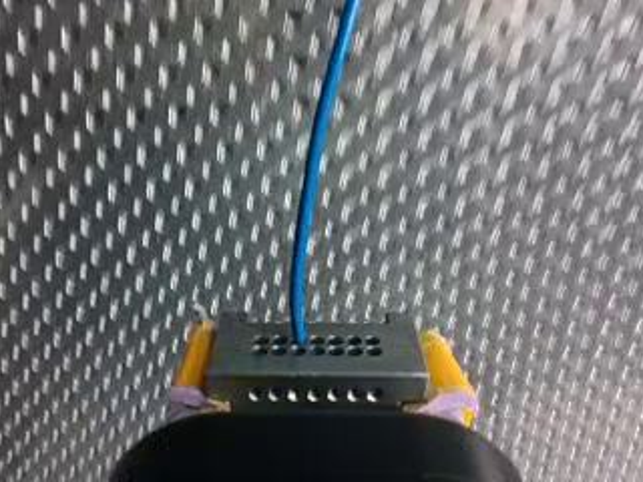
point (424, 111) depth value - 29.0 cm.
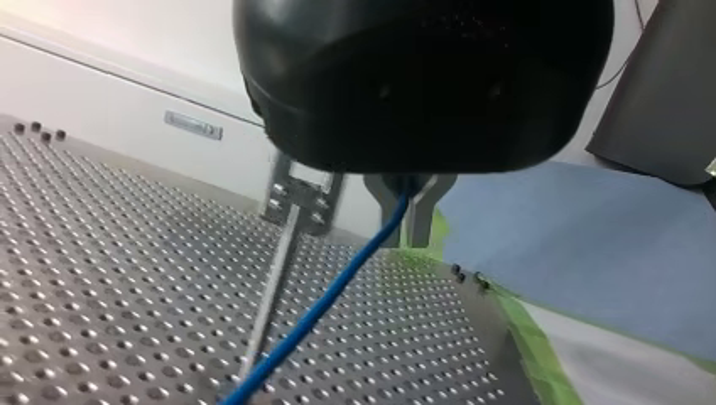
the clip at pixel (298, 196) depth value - 22.4 cm.
